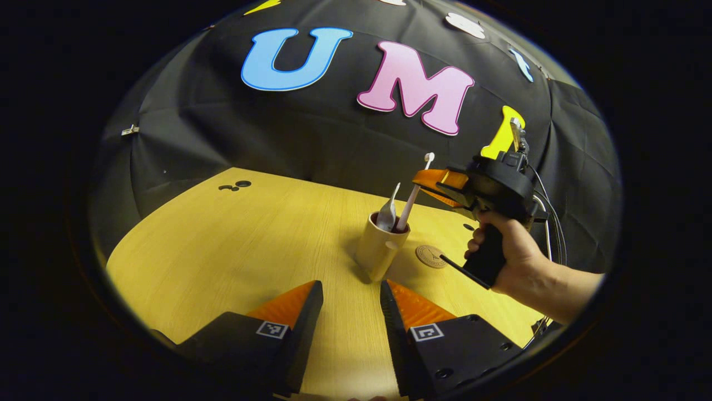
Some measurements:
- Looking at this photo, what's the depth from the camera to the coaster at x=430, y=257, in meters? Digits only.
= 0.376
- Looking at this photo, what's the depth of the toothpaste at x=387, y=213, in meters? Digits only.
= 0.285
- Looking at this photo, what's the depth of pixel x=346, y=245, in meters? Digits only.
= 0.351
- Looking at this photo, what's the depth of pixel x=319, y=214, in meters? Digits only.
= 0.435
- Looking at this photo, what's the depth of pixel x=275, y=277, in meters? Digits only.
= 0.231
